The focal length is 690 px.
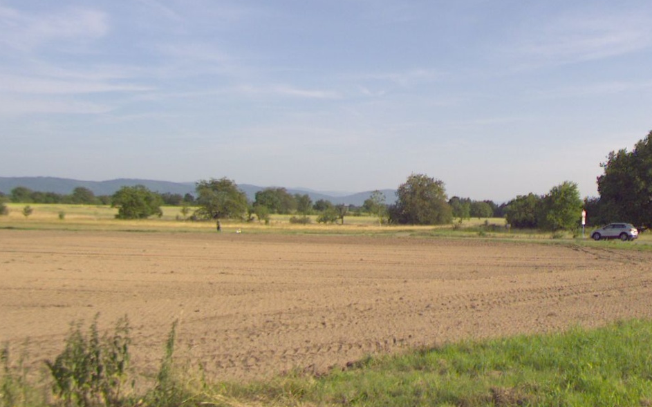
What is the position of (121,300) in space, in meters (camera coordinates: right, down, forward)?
(-4.49, 2.11, 16.19)

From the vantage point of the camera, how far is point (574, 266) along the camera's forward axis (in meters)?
25.6

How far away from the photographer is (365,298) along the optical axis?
1613cm

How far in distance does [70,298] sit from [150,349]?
289 inches

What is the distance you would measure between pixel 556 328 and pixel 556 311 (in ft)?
10.7

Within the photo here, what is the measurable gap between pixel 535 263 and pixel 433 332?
1727cm

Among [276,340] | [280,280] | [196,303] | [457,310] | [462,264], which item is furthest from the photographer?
[462,264]

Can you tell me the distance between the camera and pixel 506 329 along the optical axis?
472 inches

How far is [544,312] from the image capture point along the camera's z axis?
1358 cm

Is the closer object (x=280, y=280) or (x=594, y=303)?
(x=594, y=303)

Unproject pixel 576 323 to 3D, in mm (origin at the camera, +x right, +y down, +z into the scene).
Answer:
(4267, 1961, 11181)

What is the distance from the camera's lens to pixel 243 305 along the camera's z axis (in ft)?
49.3

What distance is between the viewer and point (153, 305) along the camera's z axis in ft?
50.7

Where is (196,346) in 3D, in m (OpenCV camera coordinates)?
(-1.89, 2.06, 10.60)

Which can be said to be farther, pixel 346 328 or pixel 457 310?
pixel 457 310

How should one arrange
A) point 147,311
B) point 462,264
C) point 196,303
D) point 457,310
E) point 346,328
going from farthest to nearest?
point 462,264, point 196,303, point 147,311, point 457,310, point 346,328

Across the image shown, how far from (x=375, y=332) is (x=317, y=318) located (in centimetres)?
158

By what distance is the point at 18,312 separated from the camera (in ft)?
48.8

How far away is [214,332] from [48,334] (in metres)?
2.65

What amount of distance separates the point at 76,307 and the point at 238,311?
12.7ft

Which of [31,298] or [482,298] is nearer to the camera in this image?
[482,298]

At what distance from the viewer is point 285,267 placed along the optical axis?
26598mm

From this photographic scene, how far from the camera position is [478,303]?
14295 millimetres
